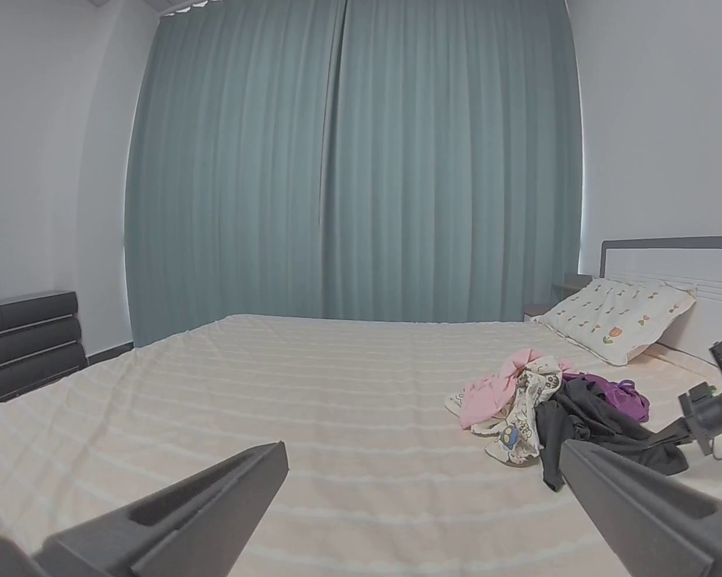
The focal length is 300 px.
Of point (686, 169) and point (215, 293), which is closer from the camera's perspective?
point (686, 169)

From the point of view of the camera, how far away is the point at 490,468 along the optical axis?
41.1 centimetres

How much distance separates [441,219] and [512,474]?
1.556m

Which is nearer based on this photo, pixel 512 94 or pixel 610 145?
pixel 610 145

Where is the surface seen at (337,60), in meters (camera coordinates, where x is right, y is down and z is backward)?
(-0.209, -1.498, -1.758)

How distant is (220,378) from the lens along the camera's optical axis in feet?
2.671

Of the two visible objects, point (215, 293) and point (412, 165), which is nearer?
point (412, 165)

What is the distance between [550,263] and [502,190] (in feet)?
1.833

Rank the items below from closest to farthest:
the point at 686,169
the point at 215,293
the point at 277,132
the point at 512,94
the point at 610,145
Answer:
the point at 686,169 < the point at 610,145 < the point at 512,94 < the point at 277,132 < the point at 215,293

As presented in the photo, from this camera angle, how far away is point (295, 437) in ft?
1.777

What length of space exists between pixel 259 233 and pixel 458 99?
1.520 metres

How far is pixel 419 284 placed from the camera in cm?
181.9

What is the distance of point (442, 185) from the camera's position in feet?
5.671

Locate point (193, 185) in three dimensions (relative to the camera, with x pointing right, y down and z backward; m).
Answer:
(-1.211, -0.724, -2.039)

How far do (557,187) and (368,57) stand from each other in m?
1.487

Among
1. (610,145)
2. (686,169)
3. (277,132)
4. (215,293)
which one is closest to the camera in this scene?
(686,169)

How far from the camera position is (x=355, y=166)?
71.41 inches

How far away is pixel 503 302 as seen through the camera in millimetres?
1748

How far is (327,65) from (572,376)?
85.93 inches

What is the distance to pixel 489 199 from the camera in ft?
5.531

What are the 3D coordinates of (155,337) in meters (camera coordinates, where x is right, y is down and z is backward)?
(-1.661, 0.373, -2.260)

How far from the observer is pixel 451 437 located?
0.511m

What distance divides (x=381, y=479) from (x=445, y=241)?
1539 mm
